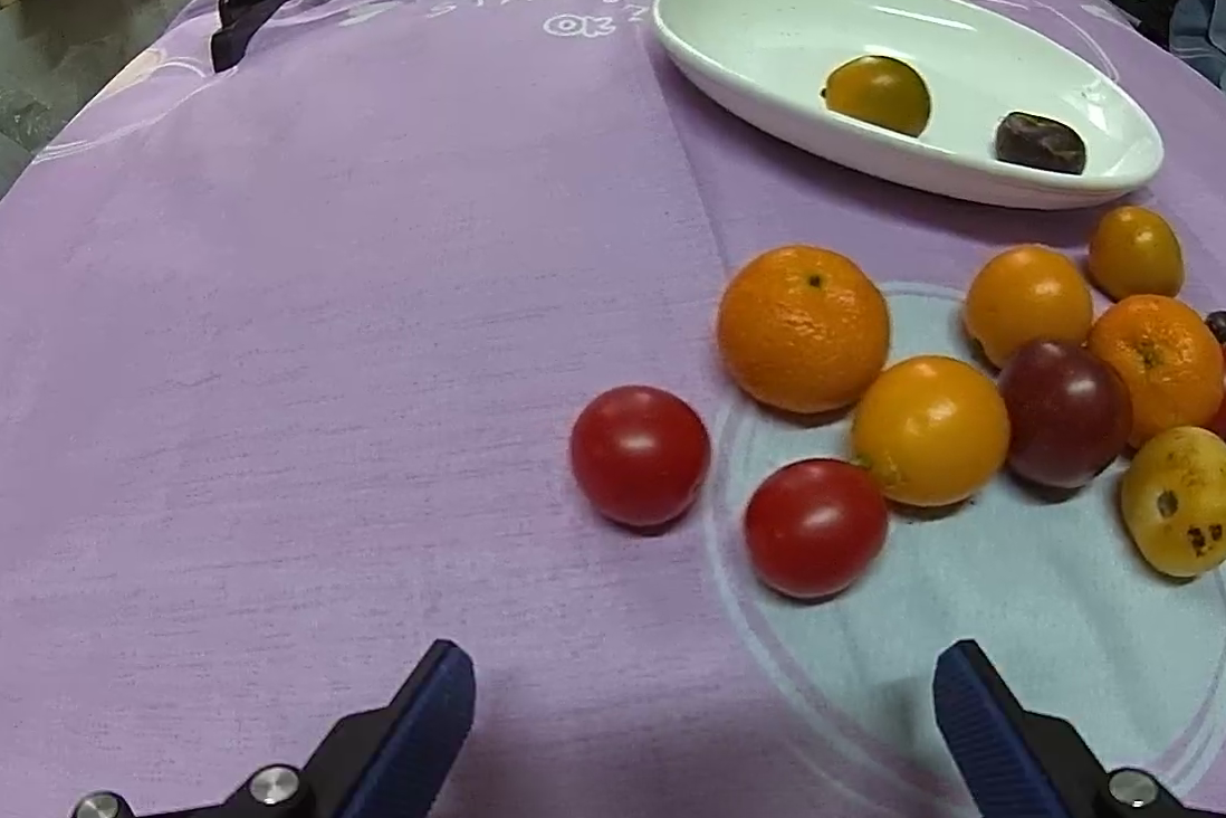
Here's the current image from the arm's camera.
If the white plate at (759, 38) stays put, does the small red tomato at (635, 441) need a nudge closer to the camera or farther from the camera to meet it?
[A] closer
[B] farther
B
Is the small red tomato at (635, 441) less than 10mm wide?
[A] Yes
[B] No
B
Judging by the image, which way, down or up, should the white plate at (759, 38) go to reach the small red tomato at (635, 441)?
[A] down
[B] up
A
